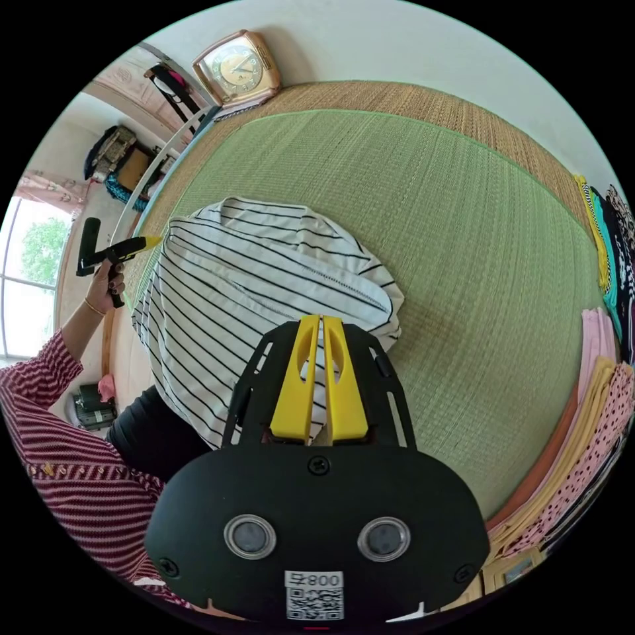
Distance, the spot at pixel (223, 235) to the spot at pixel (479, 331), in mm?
387
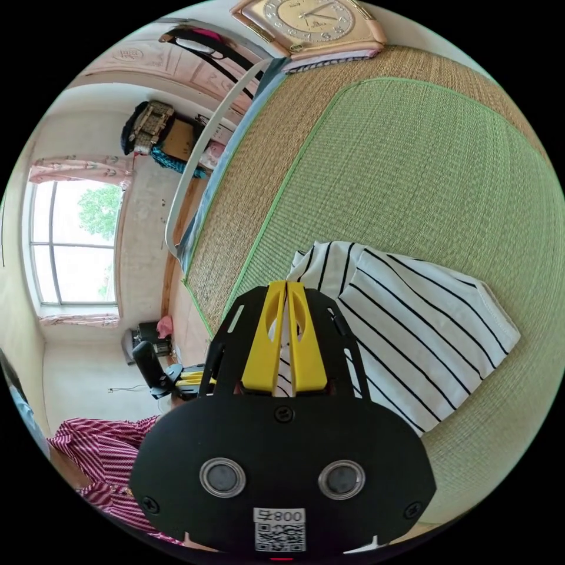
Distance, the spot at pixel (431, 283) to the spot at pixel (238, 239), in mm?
317
